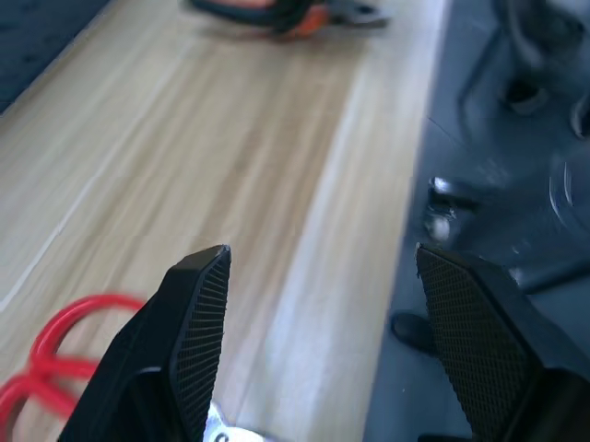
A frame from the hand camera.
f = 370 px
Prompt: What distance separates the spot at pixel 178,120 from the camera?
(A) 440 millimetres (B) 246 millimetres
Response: (B)

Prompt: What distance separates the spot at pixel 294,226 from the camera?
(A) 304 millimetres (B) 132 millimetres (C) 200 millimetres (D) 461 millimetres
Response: (C)

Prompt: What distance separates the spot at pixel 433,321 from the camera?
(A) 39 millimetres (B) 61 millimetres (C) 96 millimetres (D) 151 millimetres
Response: (C)

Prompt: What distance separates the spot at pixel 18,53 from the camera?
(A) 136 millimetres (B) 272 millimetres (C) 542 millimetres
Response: (B)

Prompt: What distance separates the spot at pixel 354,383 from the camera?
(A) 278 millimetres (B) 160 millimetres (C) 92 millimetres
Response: (B)

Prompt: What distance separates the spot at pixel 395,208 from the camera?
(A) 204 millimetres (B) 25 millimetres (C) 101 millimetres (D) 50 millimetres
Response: (A)

